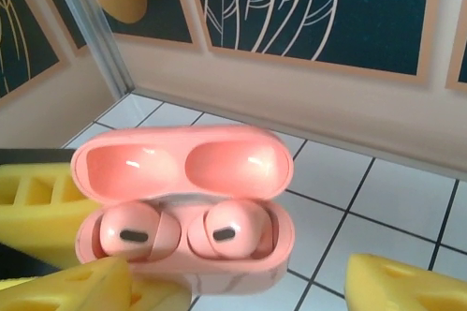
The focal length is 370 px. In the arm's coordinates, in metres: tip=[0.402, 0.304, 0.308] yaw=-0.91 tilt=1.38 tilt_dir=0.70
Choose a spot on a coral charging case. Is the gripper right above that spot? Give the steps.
Coral charging case: at (181, 209)
Where the gripper would land: (237, 276)
Offset right in the picture ≈ -0.014 m
Offset up in the picture ≈ 0.017 m
Picture right, in the arm's axes = (cos(yaw), sin(yaw)) = (cos(-0.91), sin(-0.91)) = (0.614, -0.790)
Picture up, in the arm's axes = (-sin(yaw), cos(yaw)) = (0.790, 0.614)
Move = offset right * picture right + offset up * picture up = -0.014 * (0.614, -0.790) + 0.017 * (0.790, 0.614) = (0.005, 0.021) m
Goal = tip + move = (0.402, 0.304) + (0.005, 0.021) = (0.407, 0.325) m
Length of the move = sqrt(0.005^2 + 0.021^2) = 0.022 m
Lined up (within 0.02 m)? 0.022 >= 0.02, so no
